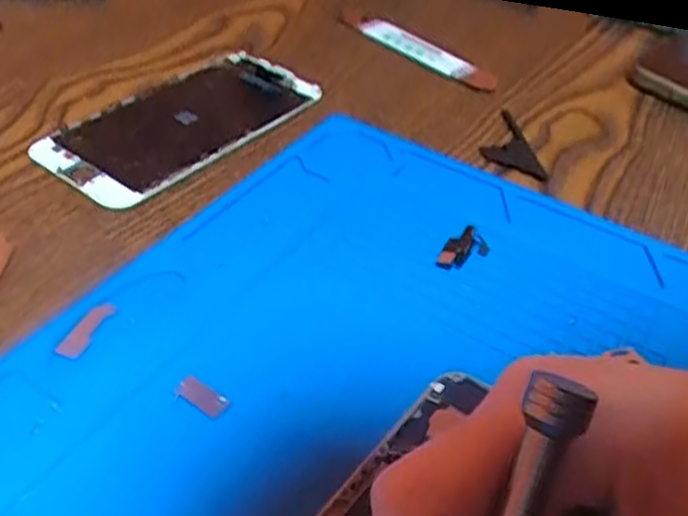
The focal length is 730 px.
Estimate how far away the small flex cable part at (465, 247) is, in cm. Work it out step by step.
Opposite edges: (438, 267), (482, 236)
Real size ≈ 2.1 cm
Size in pixels = √((482 - 438)² + (267 - 236)²) = 54 px
Distance = focal length × real size / size in pixels = 730 × 2.1 / 54 = 28.4 cm
